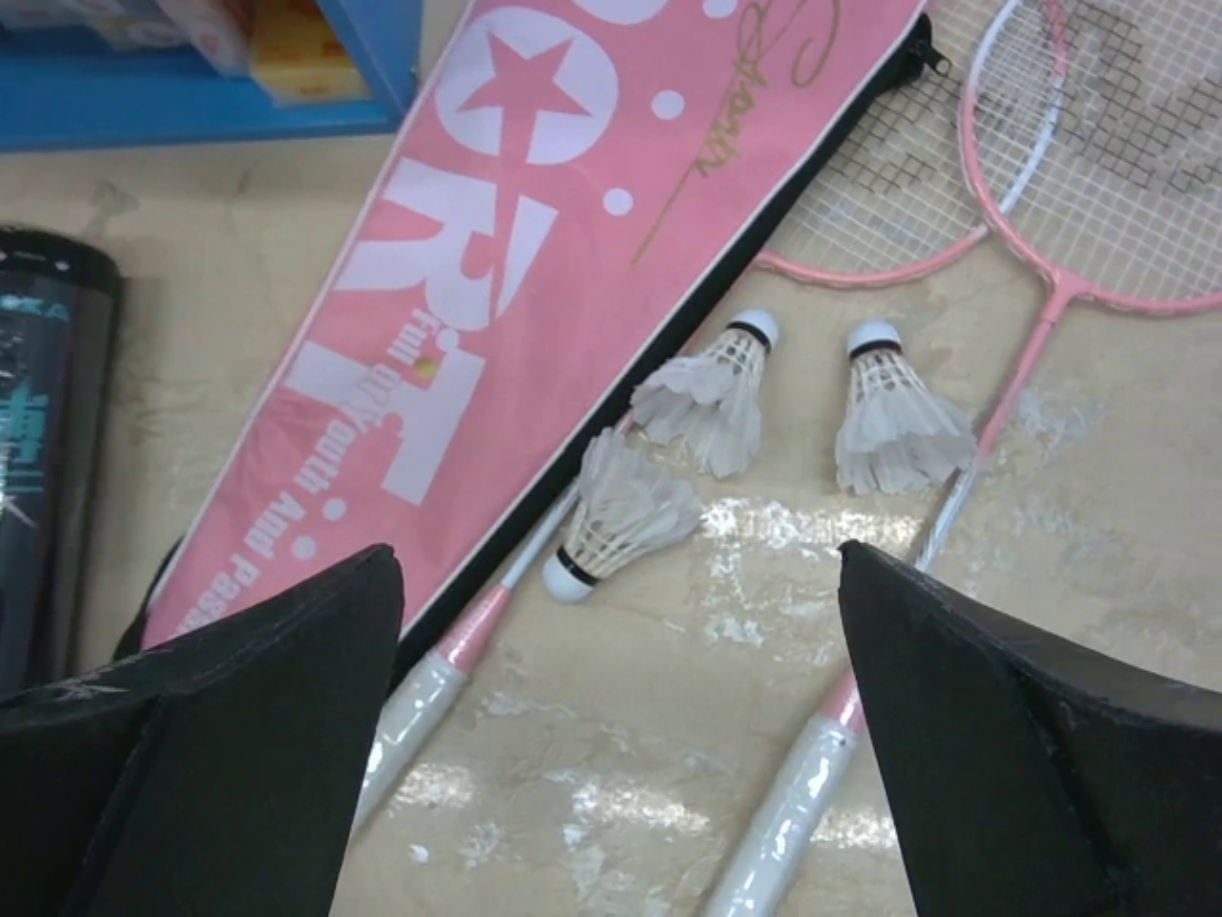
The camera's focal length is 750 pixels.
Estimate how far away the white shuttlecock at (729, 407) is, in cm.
35.1
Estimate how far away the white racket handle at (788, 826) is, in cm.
33.1
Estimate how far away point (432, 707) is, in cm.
36.0
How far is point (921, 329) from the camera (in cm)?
39.3
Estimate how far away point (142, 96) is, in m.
0.44
